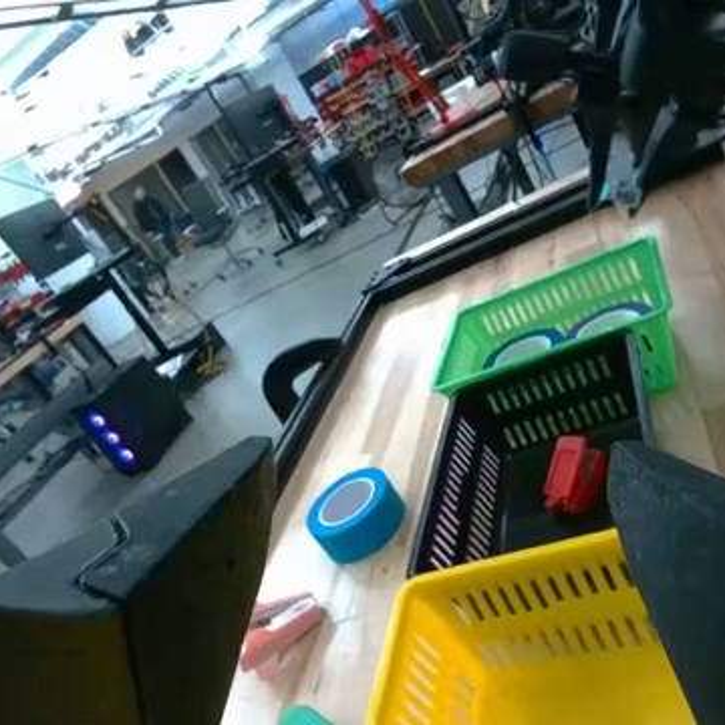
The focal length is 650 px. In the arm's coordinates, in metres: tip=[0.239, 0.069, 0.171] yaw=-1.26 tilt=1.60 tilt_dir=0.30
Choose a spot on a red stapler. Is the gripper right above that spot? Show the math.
Red stapler: at (574, 470)
Where the gripper would land: below the picture
Offset right in the picture ≈ 0.022 m
Offset up in the picture ≈ 0.207 m
Picture right, in the arm's axes = (cos(yaw), sin(yaw)) = (cos(-1.26), sin(-1.26)) = (0.306, -0.952)
Picture up, in the arm's axes = (-sin(yaw), cos(yaw)) = (0.952, 0.306)
Move = offset right · picture right + offset up · picture up = 0.022 · (0.306, -0.952) + 0.207 · (0.952, 0.306) = (0.204, 0.042) m
Goal = tip + move = (0.239, 0.069) + (0.204, 0.042) = (0.443, 0.111) m
Length of the move = √(0.204² + 0.042²) = 0.208 m
Lined up (within 0.02 m)? 0.208 ≥ 0.02, so no
